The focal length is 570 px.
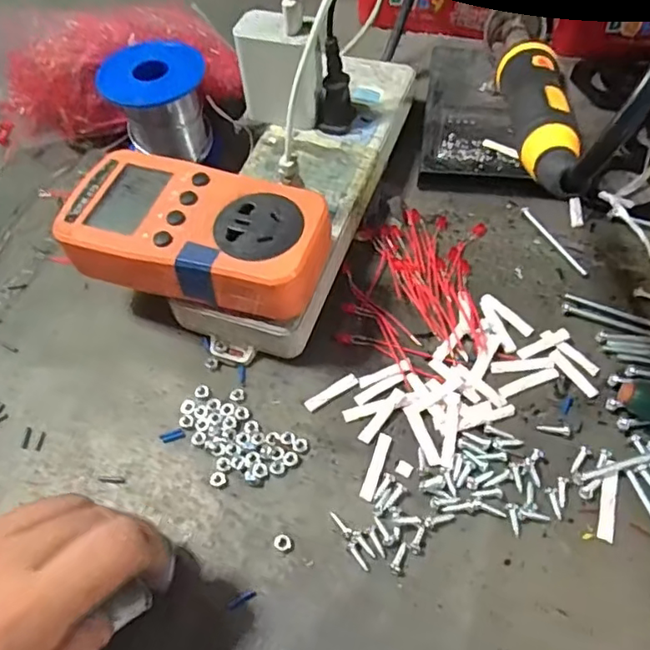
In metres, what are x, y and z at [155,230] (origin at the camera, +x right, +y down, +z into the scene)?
(-0.079, -0.044, 0.265)

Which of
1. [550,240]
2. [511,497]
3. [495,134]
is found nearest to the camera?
[511,497]

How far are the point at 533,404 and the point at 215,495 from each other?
0.159 m

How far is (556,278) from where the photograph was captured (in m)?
0.322

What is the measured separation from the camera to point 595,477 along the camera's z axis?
0.257 metres

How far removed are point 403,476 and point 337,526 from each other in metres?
0.038

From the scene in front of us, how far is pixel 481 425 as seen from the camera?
10.68 inches

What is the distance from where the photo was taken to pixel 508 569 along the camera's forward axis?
239 mm

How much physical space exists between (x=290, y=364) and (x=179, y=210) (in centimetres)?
9.6

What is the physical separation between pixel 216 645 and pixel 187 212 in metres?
0.189

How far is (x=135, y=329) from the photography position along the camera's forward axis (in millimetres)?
314

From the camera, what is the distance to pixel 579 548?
9.55 inches

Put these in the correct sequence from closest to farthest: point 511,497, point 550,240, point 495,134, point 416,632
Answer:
1. point 416,632
2. point 511,497
3. point 550,240
4. point 495,134

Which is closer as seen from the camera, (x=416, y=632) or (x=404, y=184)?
(x=416, y=632)

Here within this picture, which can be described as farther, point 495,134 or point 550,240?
point 495,134

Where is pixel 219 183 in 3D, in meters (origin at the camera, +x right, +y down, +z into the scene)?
(-0.052, -0.070, 0.281)

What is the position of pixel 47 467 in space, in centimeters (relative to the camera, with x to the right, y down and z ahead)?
(-13.6, 7.0, 27.6)

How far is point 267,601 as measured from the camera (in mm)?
236

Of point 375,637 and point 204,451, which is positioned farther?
point 204,451

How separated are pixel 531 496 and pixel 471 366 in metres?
0.068

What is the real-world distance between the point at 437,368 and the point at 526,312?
6.2 centimetres

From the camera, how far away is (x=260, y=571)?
0.796 ft

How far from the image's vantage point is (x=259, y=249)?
0.845ft
